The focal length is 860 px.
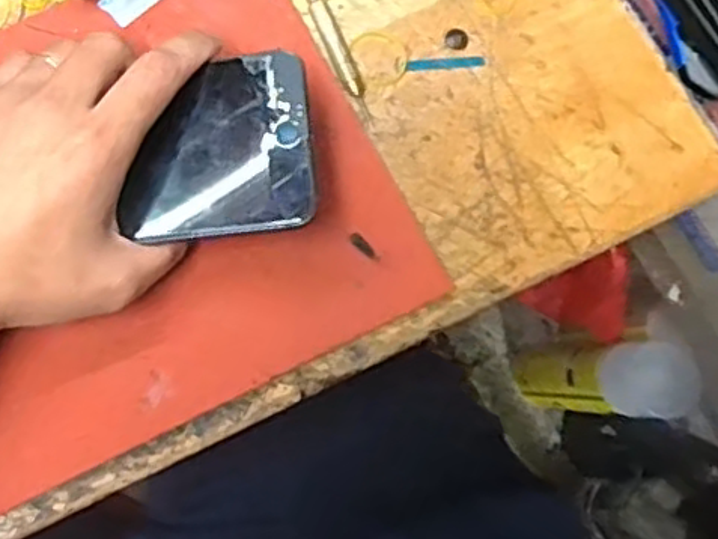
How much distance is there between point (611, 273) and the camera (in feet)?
2.792

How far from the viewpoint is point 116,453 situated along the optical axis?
0.363m

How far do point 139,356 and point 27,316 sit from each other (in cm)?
6.1

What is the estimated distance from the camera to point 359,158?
0.406 metres

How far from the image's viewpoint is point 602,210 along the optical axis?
17.03 inches

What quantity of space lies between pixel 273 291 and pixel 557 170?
147mm

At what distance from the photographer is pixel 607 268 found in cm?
85.2

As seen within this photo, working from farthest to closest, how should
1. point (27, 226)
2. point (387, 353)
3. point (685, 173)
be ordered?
point (685, 173)
point (387, 353)
point (27, 226)

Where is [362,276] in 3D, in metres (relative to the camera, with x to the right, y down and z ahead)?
(-0.001, 0.002, 0.399)

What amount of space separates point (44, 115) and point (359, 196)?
0.151m

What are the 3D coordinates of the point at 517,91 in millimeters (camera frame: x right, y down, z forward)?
(72, -86, 433)

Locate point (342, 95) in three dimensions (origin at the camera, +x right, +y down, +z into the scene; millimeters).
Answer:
(-9, -82, 407)

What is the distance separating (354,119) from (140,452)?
17.9 cm

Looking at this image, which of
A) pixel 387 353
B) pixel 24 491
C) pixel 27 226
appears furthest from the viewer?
pixel 387 353

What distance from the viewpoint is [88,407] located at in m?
0.361

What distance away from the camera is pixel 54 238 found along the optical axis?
31.4 centimetres

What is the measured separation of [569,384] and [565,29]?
50.2cm

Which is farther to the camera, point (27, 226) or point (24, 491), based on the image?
point (24, 491)

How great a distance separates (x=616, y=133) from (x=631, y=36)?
0.050 meters

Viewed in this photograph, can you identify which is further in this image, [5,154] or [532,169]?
[532,169]

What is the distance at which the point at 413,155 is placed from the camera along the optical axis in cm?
41.9

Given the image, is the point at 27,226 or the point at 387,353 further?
the point at 387,353

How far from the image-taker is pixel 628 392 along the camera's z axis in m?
0.825
